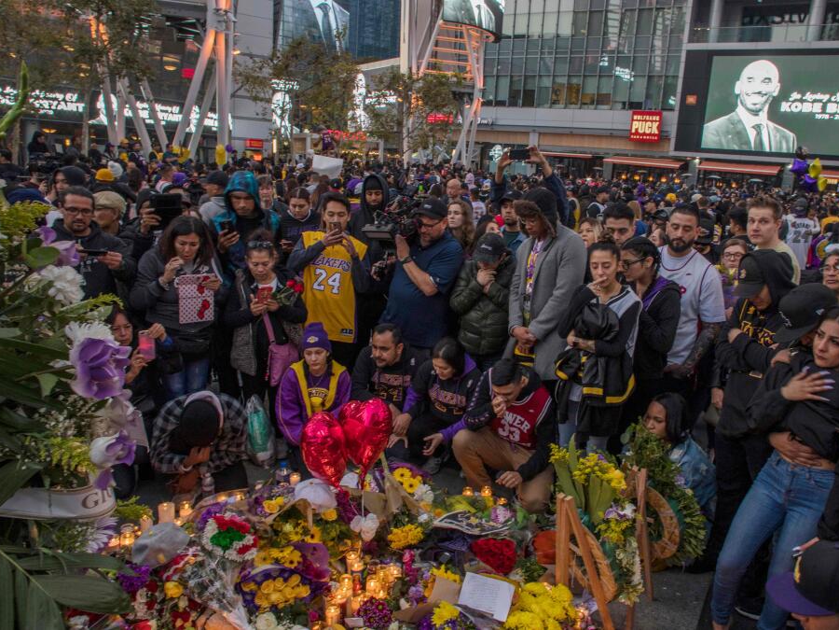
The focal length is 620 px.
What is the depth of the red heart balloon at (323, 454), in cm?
258.8
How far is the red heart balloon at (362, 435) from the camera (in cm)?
264.3
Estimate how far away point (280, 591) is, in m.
2.373
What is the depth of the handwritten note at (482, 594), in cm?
240.8
